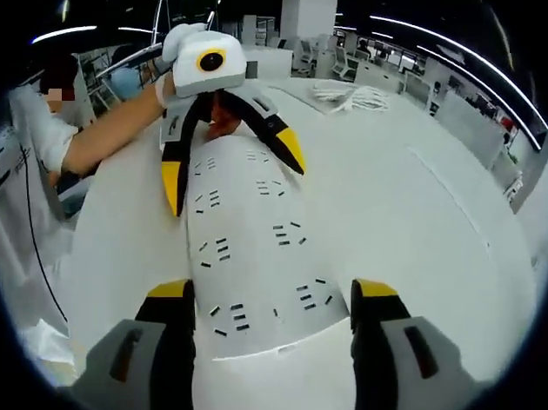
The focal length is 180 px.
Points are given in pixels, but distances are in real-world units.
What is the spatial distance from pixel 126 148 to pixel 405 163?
48.3 cm

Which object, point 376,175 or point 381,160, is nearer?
point 376,175

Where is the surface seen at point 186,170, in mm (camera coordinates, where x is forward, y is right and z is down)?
(159, -84, -33)

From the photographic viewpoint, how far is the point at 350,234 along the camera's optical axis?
0.518ft

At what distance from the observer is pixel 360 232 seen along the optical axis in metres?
0.16

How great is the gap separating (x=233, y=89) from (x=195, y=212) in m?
0.14

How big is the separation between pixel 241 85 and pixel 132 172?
186 mm

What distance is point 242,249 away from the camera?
11.1cm

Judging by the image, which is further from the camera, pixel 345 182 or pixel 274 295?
pixel 345 182

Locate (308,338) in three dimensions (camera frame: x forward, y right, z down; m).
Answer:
(0.079, 0.019, 0.072)

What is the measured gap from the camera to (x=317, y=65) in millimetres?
2745

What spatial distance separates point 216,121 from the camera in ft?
0.68

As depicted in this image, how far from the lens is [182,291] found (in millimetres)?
86

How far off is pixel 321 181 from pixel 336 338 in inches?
6.15

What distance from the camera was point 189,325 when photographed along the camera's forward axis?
6.9 centimetres

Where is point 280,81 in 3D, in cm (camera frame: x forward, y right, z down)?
(47.1, 2.1, -38.1)

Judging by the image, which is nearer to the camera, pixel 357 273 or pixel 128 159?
pixel 357 273

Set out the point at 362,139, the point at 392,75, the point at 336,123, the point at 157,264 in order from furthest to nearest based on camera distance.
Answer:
the point at 392,75 > the point at 336,123 > the point at 362,139 > the point at 157,264

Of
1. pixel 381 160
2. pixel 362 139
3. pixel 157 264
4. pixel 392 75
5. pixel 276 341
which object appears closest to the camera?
pixel 276 341

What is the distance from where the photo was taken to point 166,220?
157mm

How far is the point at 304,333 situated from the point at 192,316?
0.203ft

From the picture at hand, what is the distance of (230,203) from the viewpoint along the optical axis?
0.439 feet

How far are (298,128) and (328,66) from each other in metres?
3.51
